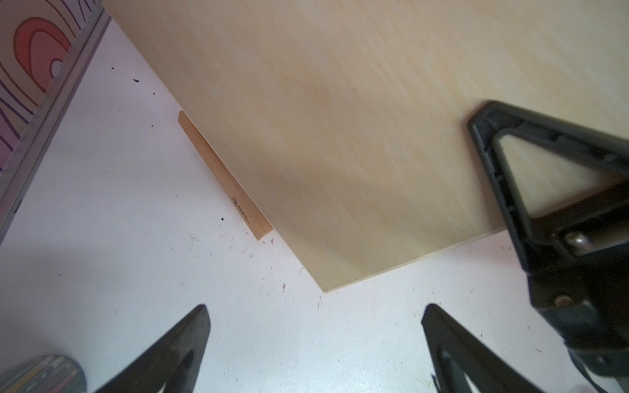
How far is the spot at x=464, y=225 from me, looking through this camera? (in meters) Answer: 0.128
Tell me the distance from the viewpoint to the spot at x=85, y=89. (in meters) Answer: 0.325
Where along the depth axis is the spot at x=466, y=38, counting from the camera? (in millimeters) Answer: 100
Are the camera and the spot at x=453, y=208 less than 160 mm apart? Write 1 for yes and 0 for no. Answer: 1
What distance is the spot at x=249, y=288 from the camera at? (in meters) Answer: 0.301
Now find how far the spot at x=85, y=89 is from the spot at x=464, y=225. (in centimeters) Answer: 49.8
